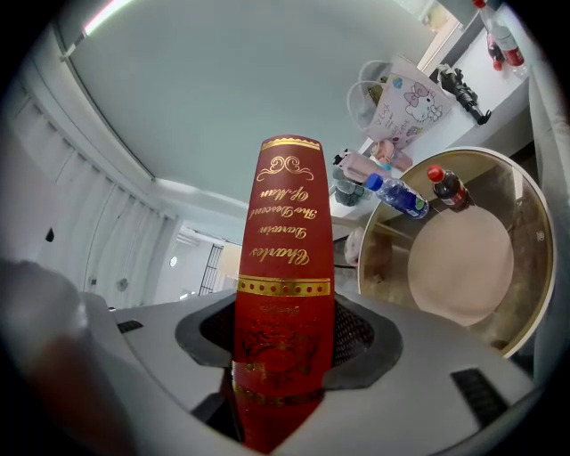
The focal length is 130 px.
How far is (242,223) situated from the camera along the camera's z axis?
5.777ft

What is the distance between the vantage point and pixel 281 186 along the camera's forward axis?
0.263ft

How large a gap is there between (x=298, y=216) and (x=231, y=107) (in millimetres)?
832

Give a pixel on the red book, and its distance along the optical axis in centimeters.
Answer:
(283, 295), 6.6 centimeters

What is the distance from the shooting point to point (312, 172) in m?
0.088

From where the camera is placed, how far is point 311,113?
51.8cm

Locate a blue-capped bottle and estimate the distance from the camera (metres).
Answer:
[396, 195], 0.267 metres

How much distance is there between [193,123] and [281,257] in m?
1.091

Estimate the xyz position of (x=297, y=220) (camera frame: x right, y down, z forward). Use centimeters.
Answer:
(0.7, -0.2, 7.6)

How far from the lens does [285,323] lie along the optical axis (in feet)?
0.203

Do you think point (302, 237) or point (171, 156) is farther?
point (171, 156)

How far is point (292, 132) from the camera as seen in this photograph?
638 millimetres

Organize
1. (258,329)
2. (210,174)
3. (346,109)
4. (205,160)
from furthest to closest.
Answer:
1. (210,174)
2. (205,160)
3. (346,109)
4. (258,329)

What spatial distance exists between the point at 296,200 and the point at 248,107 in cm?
76.9

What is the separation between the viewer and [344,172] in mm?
522

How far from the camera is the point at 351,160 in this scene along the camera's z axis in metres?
0.490

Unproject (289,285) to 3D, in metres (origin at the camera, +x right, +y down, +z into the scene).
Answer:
(0.002, 0.032, 0.067)

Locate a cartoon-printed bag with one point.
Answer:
(403, 102)

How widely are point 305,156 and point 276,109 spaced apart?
2.220ft

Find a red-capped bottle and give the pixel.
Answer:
(445, 186)

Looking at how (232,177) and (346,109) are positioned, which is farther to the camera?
(232,177)
